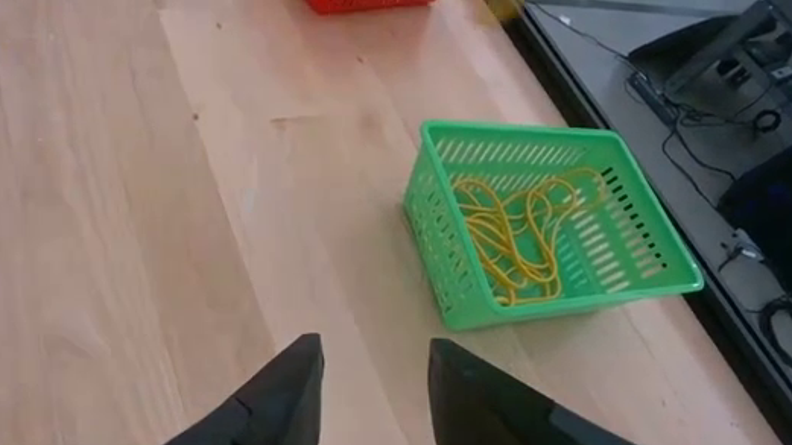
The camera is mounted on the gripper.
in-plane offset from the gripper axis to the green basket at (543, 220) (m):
right 0.132 and down 0.031
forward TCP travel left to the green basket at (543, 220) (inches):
9.1
